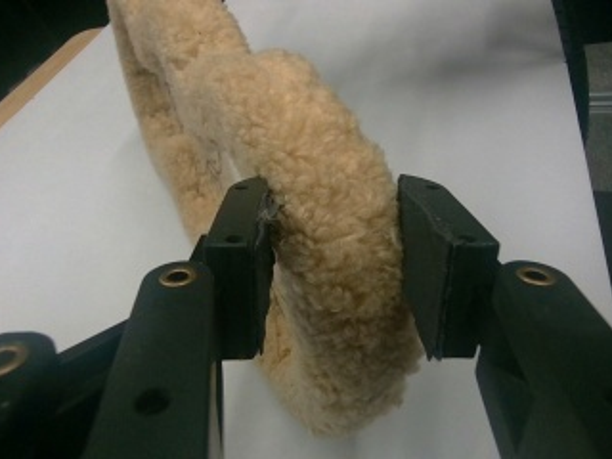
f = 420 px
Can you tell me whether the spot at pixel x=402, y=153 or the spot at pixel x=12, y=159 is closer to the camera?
The spot at pixel x=402, y=153.
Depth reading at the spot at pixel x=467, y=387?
16.8 cm.
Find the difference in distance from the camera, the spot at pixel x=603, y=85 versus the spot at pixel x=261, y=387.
103.8 cm.
